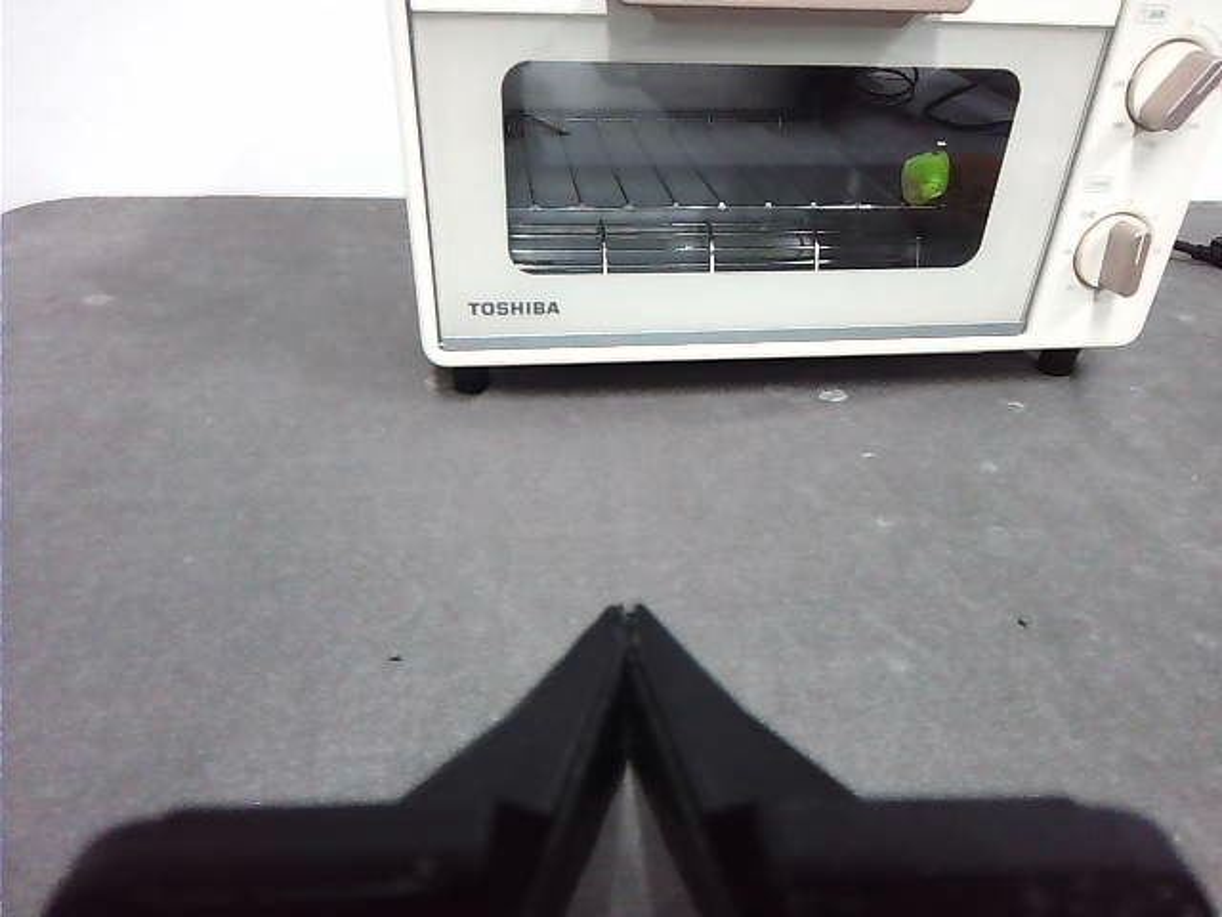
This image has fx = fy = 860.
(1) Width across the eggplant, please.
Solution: 22 millimetres
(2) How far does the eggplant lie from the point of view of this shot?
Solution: 397 millimetres
